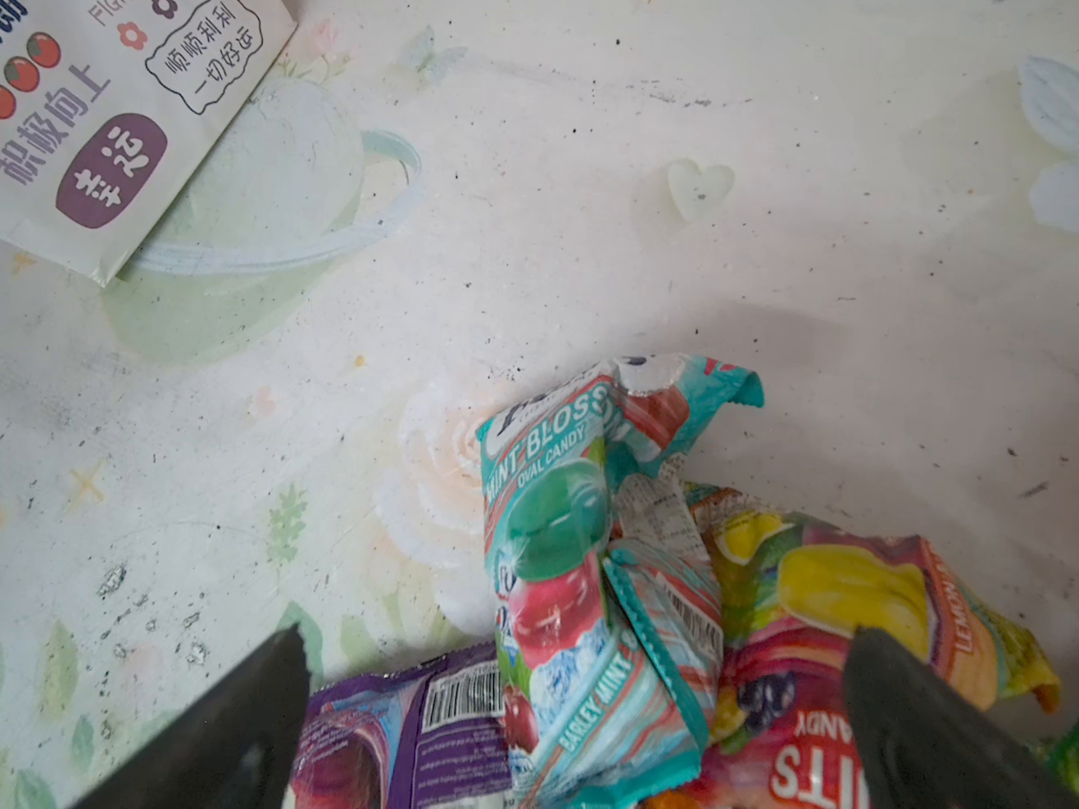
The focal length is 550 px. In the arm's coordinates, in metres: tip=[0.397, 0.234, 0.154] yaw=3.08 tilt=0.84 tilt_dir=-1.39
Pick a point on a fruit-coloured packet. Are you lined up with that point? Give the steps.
Fruit-coloured packet: pixel (600, 571)
Going straight down, the gripper lands at: (627, 622)
Offset right in the image ≈ -0.007 m
Offset up in the image ≈ 0.013 m
Image right, in the arm's axes = (cos(yaw), sin(yaw)) = (cos(3.08), sin(3.08)) = (-0.998, 0.062)
Image up, in the arm's axes = (-sin(yaw), cos(yaw)) = (-0.062, -0.998)
Move = offset right × image right + offset up × image up = -0.007 × (-0.998, 0.062) + 0.013 × (-0.062, -0.998) = (0.006, -0.013) m
Target = tip + move = (0.397, 0.234) + (0.006, -0.013) = (0.403, 0.221) m
Distance to move = √(0.006² + (-0.013)²) = 0.014 m
Lined up (within 0.02 m)? 0.014 < 0.02, so yes
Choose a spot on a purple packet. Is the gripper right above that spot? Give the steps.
Purple packet: pixel (403, 735)
Going straight down, the gripper lands at: (627, 622)
Offset right in the image ≈ -0.089 m
Offset up in the image ≈ -0.040 m
Image right, in the arm's axes = (cos(yaw), sin(yaw)) = (cos(3.08), sin(3.08)) = (-0.998, 0.062)
Image up, in the arm's axes = (-sin(yaw), cos(yaw)) = (-0.062, -0.998)
Move = offset right × image right + offset up × image up = -0.089 × (-0.998, 0.062) + (-0.040) × (-0.062, -0.998) = (0.091, 0.034) m
Target = tip + move = (0.397, 0.234) + (0.091, 0.034) = (0.488, 0.268) m
Distance to move = √(0.091² + 0.034²) = 0.097 m
Lined up (within 0.02 m)? 0.097 ≥ 0.02, so no
